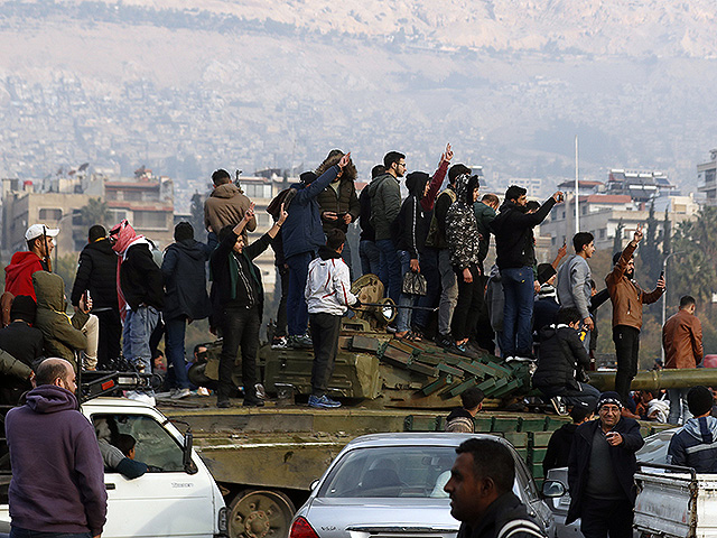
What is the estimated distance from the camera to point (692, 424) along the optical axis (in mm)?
10367

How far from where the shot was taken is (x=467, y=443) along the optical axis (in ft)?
18.6

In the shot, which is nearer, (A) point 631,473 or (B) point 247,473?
(A) point 631,473

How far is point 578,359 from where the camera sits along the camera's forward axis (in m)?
14.6

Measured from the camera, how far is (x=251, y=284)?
1390 cm

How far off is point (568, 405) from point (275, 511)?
13.5 ft

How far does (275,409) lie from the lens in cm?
1310

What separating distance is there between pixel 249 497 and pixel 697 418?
15.0 ft

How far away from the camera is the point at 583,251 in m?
16.2

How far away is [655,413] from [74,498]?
14170mm

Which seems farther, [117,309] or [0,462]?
[117,309]

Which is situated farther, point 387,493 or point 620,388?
point 620,388

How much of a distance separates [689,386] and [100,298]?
25.1 ft

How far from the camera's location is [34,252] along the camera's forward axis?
43.9 feet

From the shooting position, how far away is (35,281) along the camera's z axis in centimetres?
1193

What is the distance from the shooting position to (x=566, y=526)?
12.2m

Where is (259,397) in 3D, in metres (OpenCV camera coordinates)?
(-1.11, 1.43, 14.16)

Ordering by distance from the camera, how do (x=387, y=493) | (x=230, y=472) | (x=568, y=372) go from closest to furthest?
(x=387, y=493), (x=230, y=472), (x=568, y=372)

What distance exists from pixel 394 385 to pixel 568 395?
2057mm

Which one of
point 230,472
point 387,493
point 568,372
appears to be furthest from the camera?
point 568,372

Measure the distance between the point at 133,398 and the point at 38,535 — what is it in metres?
3.78

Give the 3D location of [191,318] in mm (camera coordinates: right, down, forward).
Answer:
(-1956, 582, 14820)

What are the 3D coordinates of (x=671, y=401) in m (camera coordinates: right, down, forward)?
(4.32, 1.83, 17.53)
